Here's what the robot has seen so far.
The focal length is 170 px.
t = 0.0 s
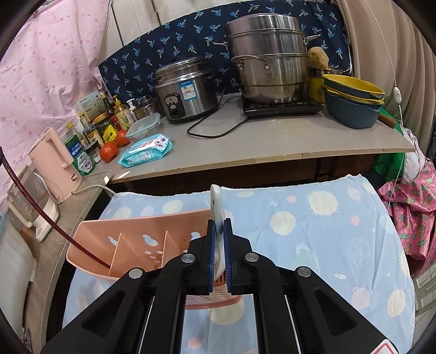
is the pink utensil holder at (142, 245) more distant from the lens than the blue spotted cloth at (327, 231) Nope
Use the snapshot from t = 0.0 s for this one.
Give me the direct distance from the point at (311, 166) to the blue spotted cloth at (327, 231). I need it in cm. Approximately 34.3 centimetres
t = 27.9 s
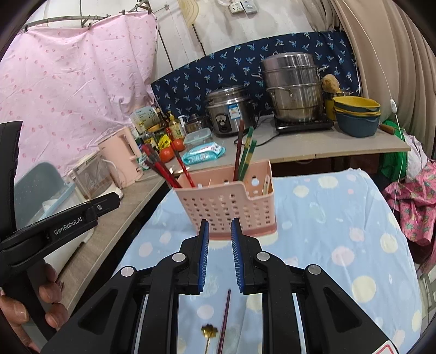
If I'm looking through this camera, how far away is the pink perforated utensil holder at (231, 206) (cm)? Approximately 30.8 centimetres
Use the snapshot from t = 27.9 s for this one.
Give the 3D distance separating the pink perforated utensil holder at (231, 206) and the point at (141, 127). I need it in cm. Approximately 87.4 centimetres
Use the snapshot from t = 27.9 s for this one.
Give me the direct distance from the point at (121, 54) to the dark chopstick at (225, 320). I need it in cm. Approximately 136.0 centimetres
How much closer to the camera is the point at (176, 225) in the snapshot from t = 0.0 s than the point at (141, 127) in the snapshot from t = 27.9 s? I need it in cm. 76.2 centimetres
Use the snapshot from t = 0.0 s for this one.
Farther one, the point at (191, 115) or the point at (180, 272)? The point at (191, 115)
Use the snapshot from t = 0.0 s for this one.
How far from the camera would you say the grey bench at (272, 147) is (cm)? Approximately 40.0 centimetres
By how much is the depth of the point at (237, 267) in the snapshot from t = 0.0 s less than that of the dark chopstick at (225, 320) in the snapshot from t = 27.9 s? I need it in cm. 13.5 centimetres
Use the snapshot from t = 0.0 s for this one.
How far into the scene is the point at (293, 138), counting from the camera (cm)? Approximately 40.8 centimetres
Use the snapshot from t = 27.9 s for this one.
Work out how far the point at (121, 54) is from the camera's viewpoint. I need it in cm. Approximately 72.5 centimetres
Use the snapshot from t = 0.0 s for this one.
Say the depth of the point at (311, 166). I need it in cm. Approximately 51.6 centimetres
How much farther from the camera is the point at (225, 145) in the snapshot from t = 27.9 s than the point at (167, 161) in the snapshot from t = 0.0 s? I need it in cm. 34.1 centimetres
